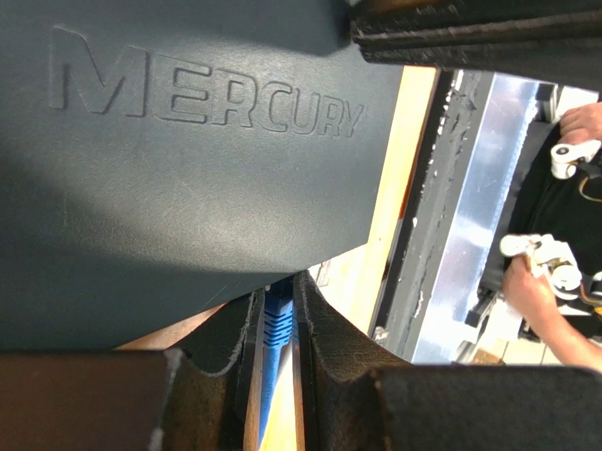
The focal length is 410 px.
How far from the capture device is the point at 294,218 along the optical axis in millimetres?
123

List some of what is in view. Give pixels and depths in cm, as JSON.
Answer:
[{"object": "blue plug", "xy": [278, 329], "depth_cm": 13.4}]

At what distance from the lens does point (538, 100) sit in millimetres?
769

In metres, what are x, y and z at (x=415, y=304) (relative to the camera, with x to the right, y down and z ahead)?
(0.109, 0.076, 0.393)

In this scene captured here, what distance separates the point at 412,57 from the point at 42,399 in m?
0.109

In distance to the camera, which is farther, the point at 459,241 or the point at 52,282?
the point at 459,241

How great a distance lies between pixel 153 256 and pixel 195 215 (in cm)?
1.3

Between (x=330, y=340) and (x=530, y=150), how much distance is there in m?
0.910

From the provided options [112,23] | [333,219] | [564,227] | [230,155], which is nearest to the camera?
[112,23]

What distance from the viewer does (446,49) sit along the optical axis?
0.327ft

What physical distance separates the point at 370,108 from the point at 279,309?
0.075 metres

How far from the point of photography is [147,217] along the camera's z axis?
7.9cm

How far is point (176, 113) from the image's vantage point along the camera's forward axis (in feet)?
0.254

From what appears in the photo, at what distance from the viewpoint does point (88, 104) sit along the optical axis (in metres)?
0.063

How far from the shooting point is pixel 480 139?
0.421m

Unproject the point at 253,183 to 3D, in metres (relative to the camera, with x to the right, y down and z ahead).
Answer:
(-0.012, -0.010, 0.102)

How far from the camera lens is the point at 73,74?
6.0cm

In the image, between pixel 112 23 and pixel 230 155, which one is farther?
pixel 230 155
